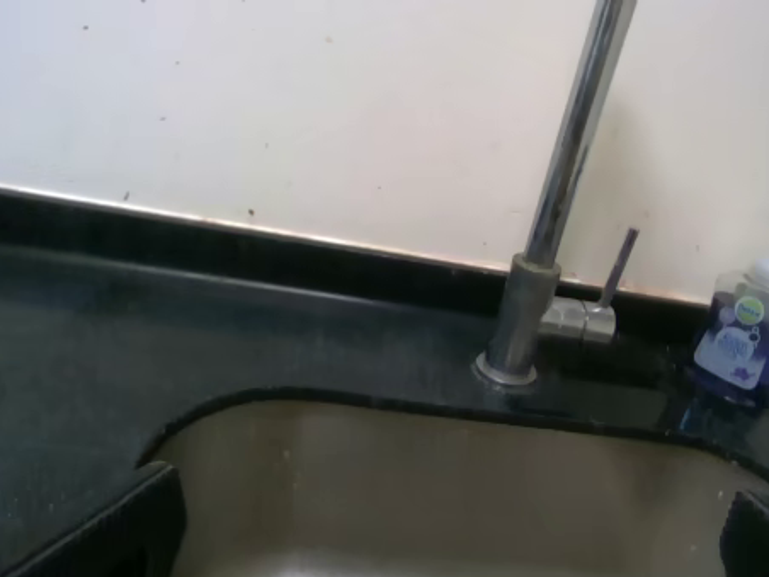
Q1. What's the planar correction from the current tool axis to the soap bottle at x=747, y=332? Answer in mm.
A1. right: 224, then down: 147

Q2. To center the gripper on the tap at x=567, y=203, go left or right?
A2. right

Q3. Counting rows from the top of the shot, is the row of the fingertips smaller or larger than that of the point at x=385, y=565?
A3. smaller

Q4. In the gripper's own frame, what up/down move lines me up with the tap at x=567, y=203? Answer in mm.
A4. down: 38

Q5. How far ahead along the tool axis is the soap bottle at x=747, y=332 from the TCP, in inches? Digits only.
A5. 12.0

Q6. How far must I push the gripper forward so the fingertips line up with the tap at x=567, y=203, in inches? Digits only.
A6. 11.3

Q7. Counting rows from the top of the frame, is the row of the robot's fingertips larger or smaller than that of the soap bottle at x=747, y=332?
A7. larger

